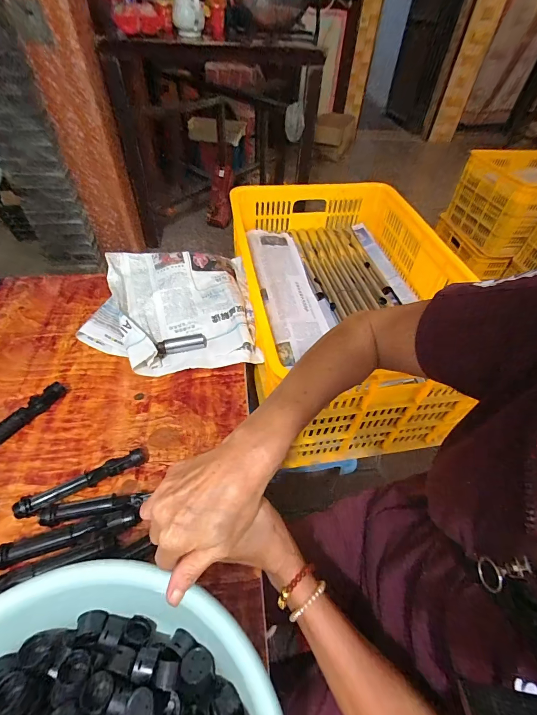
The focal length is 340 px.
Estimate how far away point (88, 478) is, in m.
0.41
